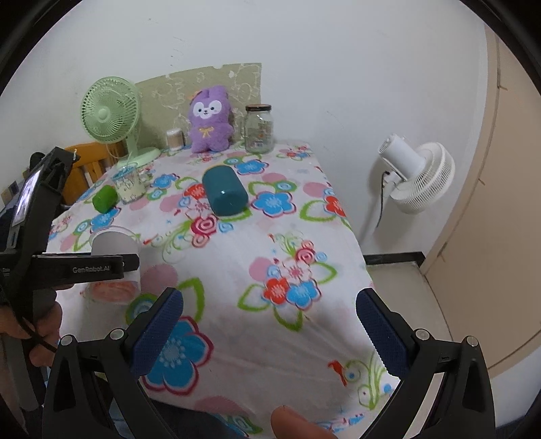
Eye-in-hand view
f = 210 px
From the camera's viewpoint, the farther of the spot at <316, 391> and the spot at <191, 234> is the spot at <191, 234>.
From where the picture was taken, the spot at <137, 229> is about thirty-two centimetres away.
The vector from the spot at <367, 112> to the spot at <186, 304> has a length of seventy-nine centimetres.
